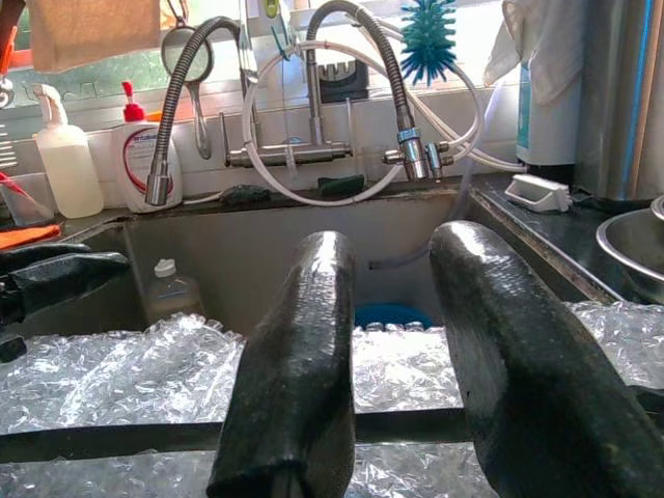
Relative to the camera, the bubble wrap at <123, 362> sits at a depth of 188mm.
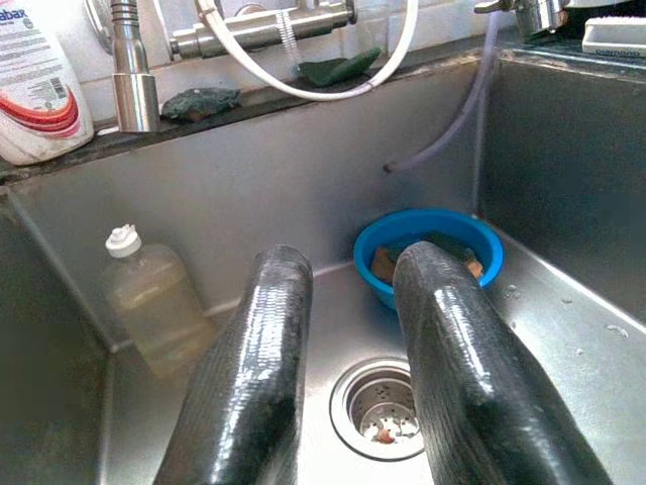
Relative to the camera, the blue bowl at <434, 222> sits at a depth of 502mm.
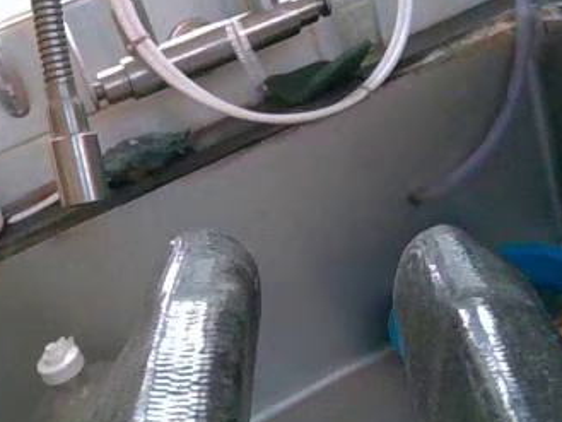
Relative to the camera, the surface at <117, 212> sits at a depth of 470mm.
